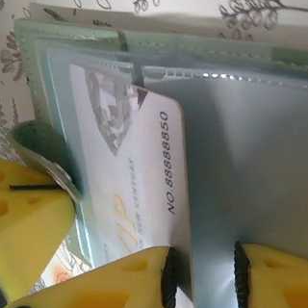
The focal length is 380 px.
need to line the fingers up with the white VIP credit card @ (136,148), which way, left or right?
=> Left
What vertical jog, in the tool frame, puts the fingertips in line with the white VIP credit card @ (136,148)? Give it in inches.
=> 0.9in up
How far forward must the end effector still travel before its fingertips draw level with the white VIP credit card @ (136,148)? Give it in inches.
=> 0.6in
